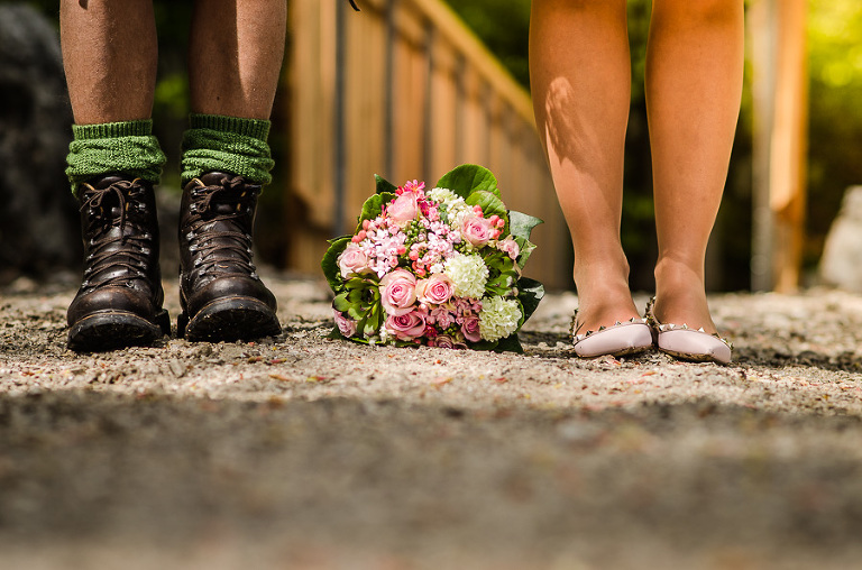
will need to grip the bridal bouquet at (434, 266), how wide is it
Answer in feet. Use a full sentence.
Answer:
Width-wise, the bridal bouquet at (434, 266) comes in at 0.8 feet.
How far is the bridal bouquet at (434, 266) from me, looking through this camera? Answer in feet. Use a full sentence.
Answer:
The bridal bouquet at (434, 266) is at a depth of 4.6 feet.
